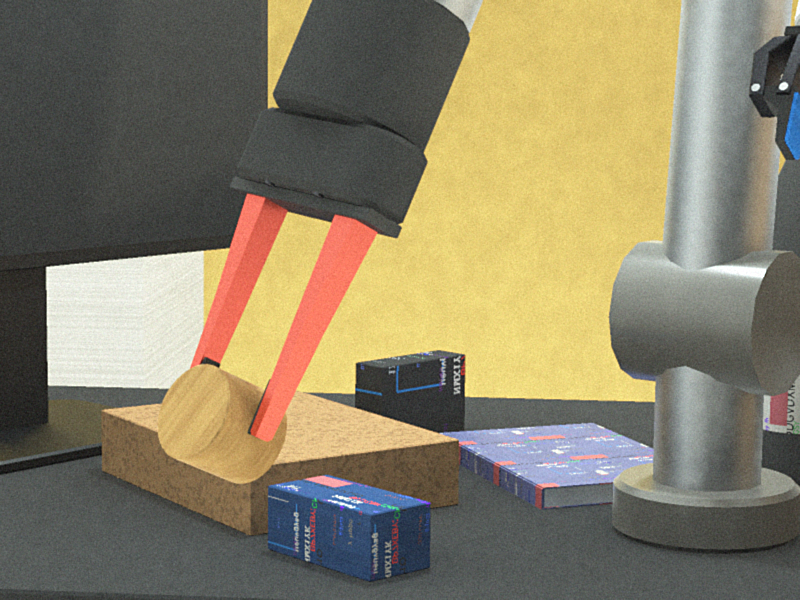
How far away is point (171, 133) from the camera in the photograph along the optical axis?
64.58 inches

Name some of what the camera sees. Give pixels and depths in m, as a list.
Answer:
- book [552, 462]: 1.435 m
- box [415, 389]: 1.546 m

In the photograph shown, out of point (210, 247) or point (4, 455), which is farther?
point (210, 247)

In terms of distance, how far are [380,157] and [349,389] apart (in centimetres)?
400.9

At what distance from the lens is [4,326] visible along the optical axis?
154.4cm

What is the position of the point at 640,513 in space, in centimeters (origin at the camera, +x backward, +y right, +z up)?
(-126.3, 15.3, -13.6)

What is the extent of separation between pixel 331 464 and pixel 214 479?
79 millimetres

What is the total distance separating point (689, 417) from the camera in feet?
4.139

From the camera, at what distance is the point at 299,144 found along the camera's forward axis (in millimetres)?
896

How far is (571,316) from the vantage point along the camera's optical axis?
514.2 cm

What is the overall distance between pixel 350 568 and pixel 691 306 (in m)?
0.270

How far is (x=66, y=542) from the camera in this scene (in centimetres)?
125.8

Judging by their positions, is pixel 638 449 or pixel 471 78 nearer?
pixel 638 449

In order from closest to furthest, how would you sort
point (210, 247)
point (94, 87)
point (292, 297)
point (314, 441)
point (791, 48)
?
point (791, 48), point (314, 441), point (94, 87), point (210, 247), point (292, 297)

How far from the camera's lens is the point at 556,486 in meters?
1.359

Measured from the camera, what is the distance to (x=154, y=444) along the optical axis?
1384mm

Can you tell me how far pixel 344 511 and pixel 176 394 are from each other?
315mm

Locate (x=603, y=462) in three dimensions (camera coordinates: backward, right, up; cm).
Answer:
(-143.6, 14.8, -11.8)
